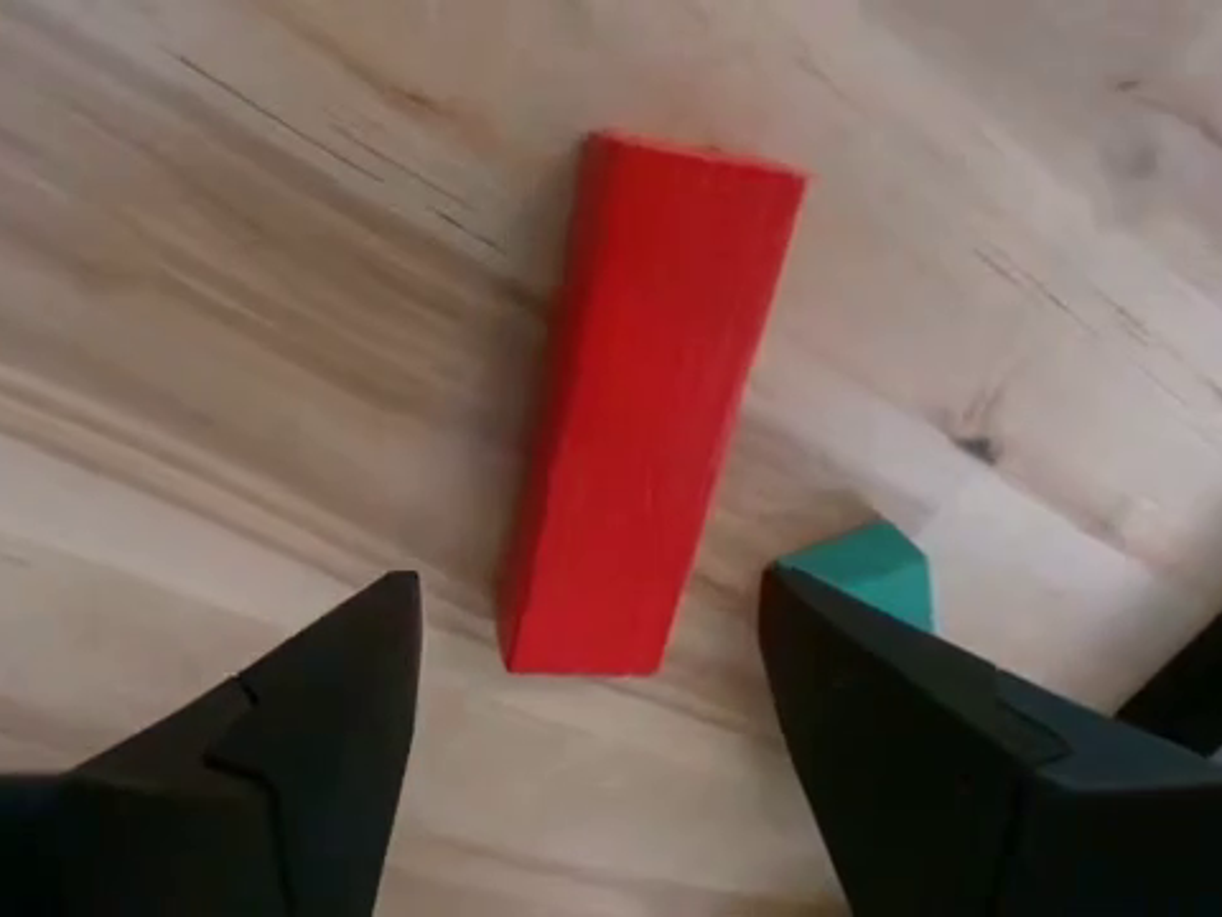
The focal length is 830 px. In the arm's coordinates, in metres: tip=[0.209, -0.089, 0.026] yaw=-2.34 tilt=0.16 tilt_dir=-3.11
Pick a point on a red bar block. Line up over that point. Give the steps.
Red bar block: at (655, 472)
Spot straight below the gripper: (566, 505)
Gap right in the picture ≈ 0.014 m
Gap up in the picture ≈ 0.005 m
Picture right, in the arm's axes = (cos(yaw), sin(yaw)) = (cos(-2.34), sin(-2.34)) = (-0.696, -0.718)
Picture up, in the arm's axes = (-sin(yaw), cos(yaw)) = (0.718, -0.696)
Move = gap right × picture right + gap up × picture up = 0.014 × (-0.696, -0.718) + 0.005 × (0.718, -0.696) = (-0.006, -0.014) m
New position = tip + move = (0.209, -0.089) + (-0.006, -0.014) = (0.203, -0.103) m
Distance to move = √((-0.006)² + (-0.014)²) = 0.015 m
Lined up to begin with (within 0.02 m)? 0.015 < 0.02, so yes
